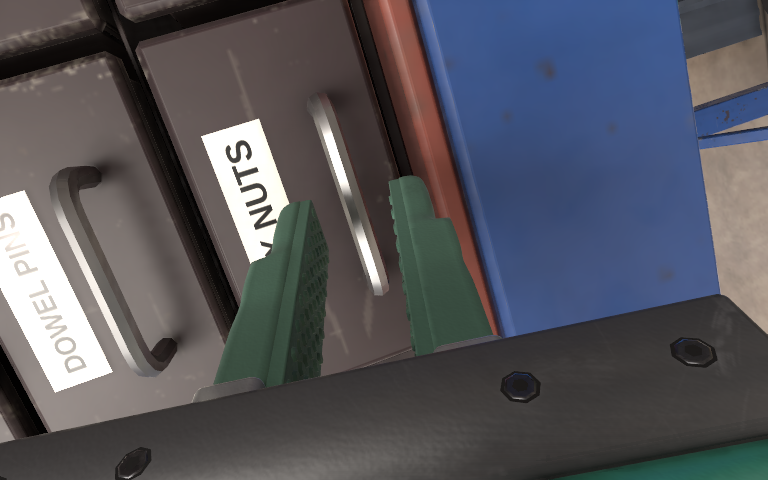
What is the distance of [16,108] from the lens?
165 mm

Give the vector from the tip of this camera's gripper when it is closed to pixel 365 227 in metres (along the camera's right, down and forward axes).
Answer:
(0.002, 0.003, 0.011)

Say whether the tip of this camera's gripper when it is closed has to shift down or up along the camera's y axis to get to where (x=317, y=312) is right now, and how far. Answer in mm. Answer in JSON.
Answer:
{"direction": "down", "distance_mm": 26}

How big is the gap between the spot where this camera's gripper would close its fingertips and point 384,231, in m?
0.044

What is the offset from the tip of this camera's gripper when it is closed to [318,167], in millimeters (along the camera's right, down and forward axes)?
(-17, -21, 34)

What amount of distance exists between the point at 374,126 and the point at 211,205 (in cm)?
7.0

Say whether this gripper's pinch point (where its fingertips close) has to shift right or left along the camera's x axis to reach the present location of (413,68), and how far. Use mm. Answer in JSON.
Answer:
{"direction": "right", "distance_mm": 19}

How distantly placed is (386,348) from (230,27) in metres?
0.139

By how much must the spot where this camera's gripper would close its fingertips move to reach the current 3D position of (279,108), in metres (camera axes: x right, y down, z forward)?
(-0.031, -0.042, 0.028)

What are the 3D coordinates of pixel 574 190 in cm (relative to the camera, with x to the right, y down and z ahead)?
(7.5, -1.9, 18.8)

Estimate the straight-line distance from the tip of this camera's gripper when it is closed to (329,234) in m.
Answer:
0.042

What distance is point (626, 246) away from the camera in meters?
0.197

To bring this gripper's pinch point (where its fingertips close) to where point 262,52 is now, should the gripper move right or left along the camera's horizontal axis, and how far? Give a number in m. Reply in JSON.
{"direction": "left", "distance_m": 0.036}

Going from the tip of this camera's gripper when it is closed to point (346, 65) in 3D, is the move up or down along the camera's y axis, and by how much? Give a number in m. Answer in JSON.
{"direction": "up", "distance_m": 0.059}

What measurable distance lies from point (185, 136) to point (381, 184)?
0.248 feet

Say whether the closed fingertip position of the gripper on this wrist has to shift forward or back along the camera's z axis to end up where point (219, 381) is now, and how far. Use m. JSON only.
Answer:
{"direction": "back", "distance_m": 0.063}

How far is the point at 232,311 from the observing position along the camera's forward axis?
22.3 centimetres

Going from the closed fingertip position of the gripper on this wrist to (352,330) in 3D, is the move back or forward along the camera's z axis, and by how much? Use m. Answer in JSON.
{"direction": "forward", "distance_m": 0.049}

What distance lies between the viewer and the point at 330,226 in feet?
0.628

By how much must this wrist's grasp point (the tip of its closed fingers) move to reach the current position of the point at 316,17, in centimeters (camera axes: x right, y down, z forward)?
(-1.7, -7.5, 2.4)
